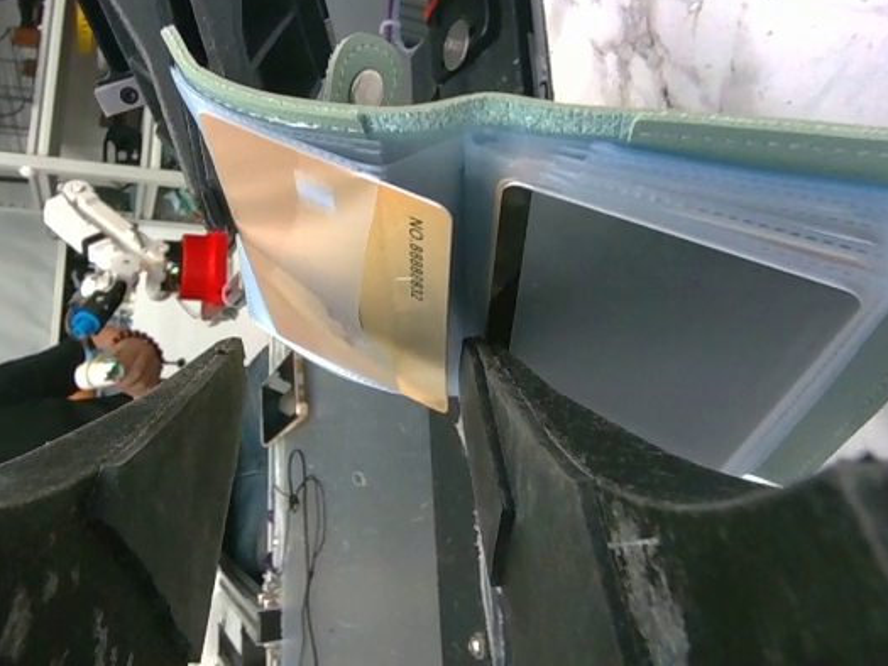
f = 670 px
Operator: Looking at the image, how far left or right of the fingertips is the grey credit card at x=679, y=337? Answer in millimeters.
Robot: 61mm right.
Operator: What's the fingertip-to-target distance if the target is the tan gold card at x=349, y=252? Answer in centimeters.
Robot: 3cm.
